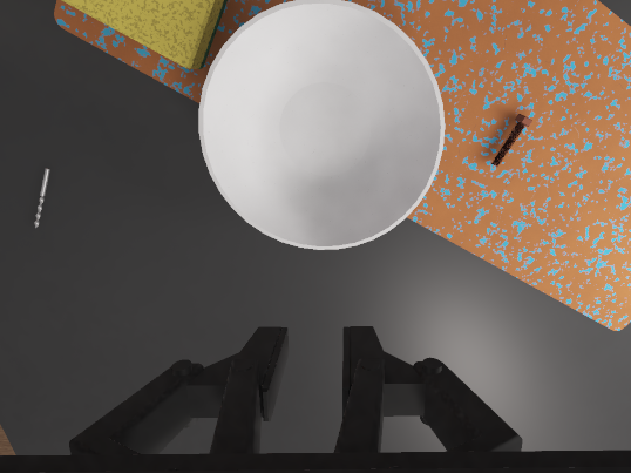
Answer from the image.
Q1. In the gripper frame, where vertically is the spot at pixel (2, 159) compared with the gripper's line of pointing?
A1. 4.4 cm up

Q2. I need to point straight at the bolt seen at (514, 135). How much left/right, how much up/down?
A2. 14.8 cm right and 6.3 cm up

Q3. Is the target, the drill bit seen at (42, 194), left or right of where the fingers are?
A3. left

